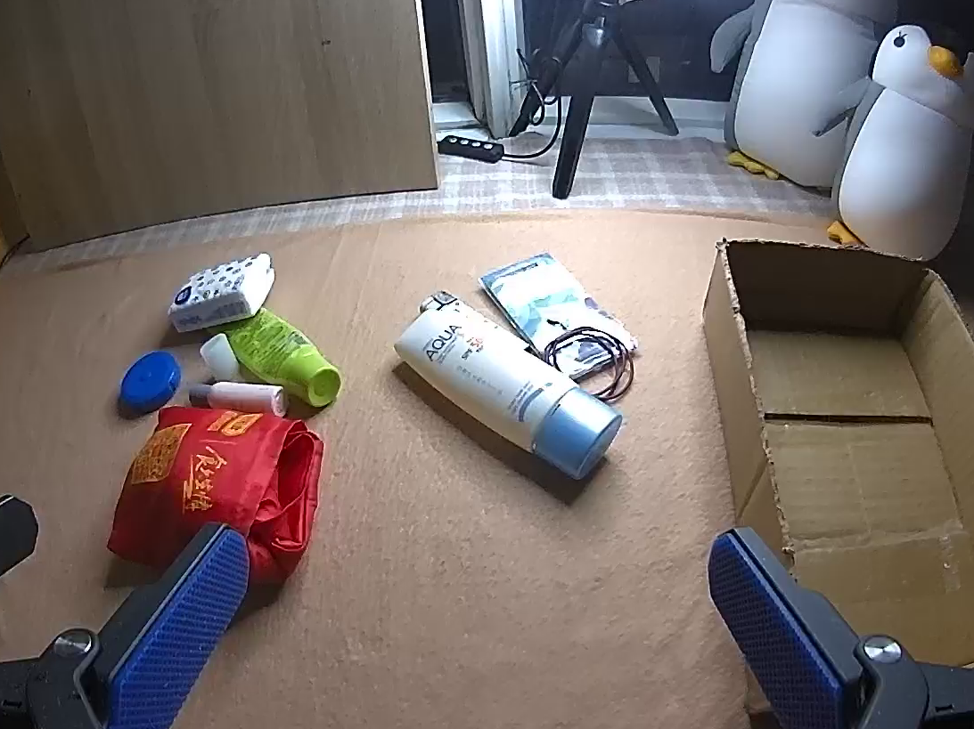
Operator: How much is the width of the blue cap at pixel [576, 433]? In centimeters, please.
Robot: It measures about 3.5 cm.
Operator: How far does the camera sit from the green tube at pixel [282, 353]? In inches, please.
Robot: It's roughly 13.5 in from the lens.
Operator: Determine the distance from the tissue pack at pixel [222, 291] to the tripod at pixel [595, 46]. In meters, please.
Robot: I get 0.365 m.
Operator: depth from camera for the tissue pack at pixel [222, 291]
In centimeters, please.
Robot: Looks like 36.7 cm.
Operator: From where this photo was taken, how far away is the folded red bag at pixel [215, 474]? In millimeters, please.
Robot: Estimated at 256 mm.
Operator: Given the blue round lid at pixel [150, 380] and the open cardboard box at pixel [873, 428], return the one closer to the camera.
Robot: The open cardboard box is the nearer one.
